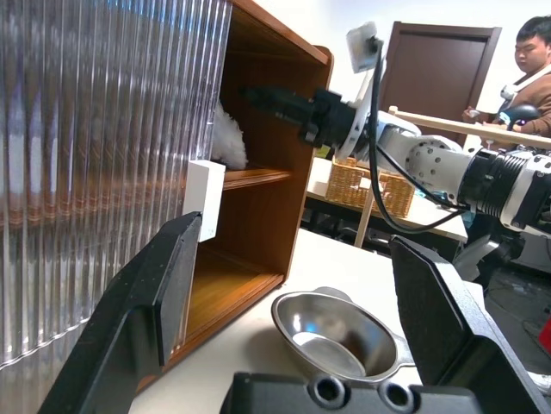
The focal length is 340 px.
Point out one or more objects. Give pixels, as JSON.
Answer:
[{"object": "person", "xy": [535, 57]}]

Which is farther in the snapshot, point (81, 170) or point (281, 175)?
point (281, 175)

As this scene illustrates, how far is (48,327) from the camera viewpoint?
183 mm

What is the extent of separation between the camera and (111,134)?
185 mm

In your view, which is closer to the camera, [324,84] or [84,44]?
[84,44]

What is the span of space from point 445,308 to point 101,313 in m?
0.07

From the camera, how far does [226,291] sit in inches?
16.89

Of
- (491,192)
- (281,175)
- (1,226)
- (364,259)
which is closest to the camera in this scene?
(1,226)

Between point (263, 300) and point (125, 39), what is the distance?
0.36 m

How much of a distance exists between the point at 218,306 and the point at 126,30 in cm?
30.1

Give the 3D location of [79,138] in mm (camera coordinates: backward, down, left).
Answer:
(-169, -35, 99)

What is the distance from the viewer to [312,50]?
343 millimetres

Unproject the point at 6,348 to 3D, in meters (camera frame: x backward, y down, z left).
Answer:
(-0.167, 0.071, 0.134)

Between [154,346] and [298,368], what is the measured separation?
0.30 metres

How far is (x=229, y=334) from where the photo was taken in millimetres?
381

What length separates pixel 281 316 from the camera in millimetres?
377

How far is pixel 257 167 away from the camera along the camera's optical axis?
42.3cm

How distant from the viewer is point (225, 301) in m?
0.41
